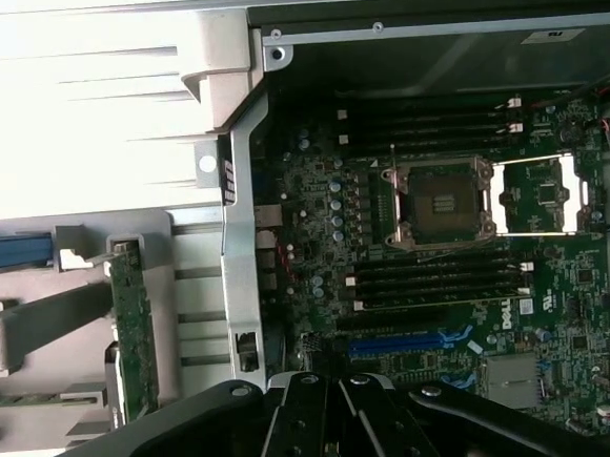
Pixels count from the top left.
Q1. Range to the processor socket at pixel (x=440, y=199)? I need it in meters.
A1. Roughly 0.352 m.

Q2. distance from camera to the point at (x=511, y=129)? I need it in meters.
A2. 0.338 m, roughly.

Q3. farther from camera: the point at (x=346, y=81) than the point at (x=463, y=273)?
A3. nope

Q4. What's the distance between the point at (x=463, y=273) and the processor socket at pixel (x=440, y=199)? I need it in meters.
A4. 0.067 m

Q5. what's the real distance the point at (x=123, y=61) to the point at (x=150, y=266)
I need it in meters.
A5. The distance is about 0.184 m.

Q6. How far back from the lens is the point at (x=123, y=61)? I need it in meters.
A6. Its depth is about 0.365 m.

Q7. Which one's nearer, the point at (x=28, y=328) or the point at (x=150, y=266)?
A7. the point at (x=28, y=328)

